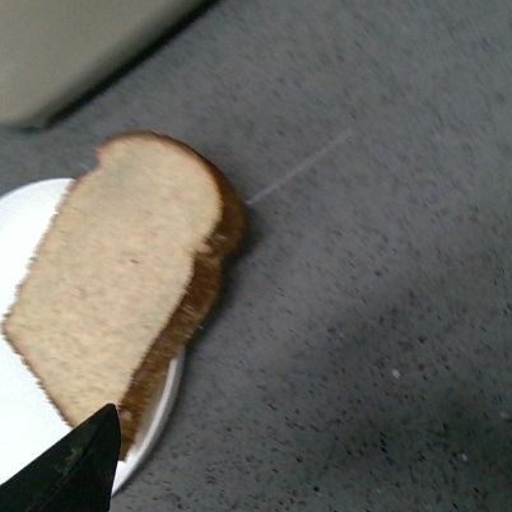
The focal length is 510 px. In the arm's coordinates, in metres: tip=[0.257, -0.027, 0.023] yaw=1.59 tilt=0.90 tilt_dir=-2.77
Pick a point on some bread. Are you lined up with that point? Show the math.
Bread: at (117, 291)
Where the gripper would land if lowered straight down: (406, 440)
Gap right in the picture ≈ -0.119 m
Gap up in the picture ≈ 0.064 m
Picture right, in the arm's axes = (cos(yaw), sin(yaw)) = (cos(1.59), sin(1.59)) = (-0.019, 1.000)
Picture up, in the arm's axes = (-sin(yaw), cos(yaw)) = (-1.000, -0.019)
Move = gap right · picture right + gap up · picture up = -0.119 · (-0.019, 1.000) + 0.064 · (-1.000, -0.019) = (-0.062, -0.120) m
Target = tip + move = (0.257, -0.027) + (-0.062, -0.120) = (0.195, -0.147) m
Length of the move = √((-0.062)² + (-0.120)²) = 0.135 m
Lined up (within 0.02 m)? 0.135 ≥ 0.02, so no
